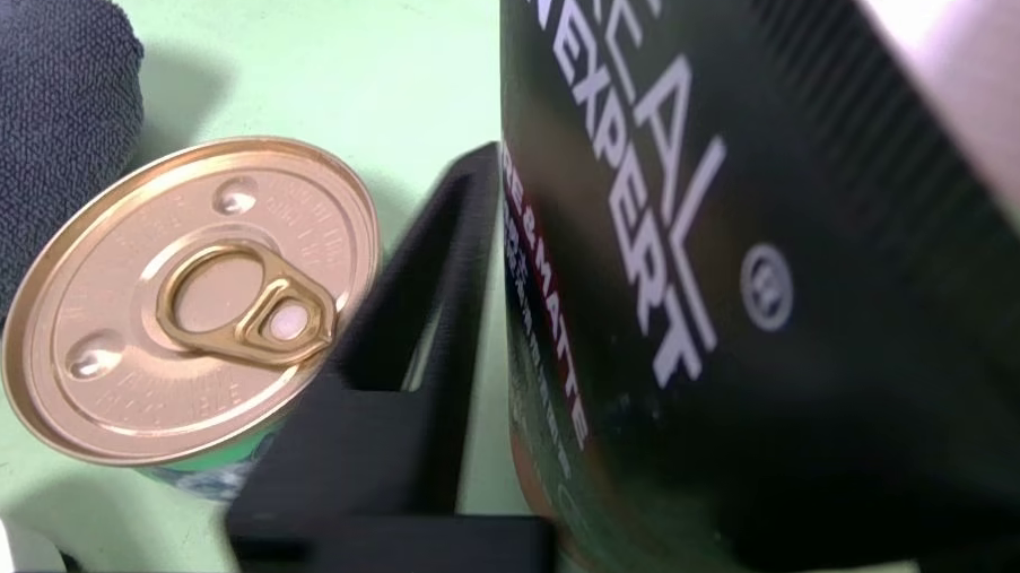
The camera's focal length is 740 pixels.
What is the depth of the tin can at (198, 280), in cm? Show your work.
Actual span ~ 6.7 cm
Opposite edges: (82, 459), (290, 140)
Span in the image = sqrt((290 - 82)**2 + (459 - 140)**2) = 381 px
Distance from the camera = focal length * actual span / span in the image = 740 * 6.7 / 381 = 13.0 cm
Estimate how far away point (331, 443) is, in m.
0.092
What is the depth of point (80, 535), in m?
0.144
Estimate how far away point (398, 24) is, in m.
0.233
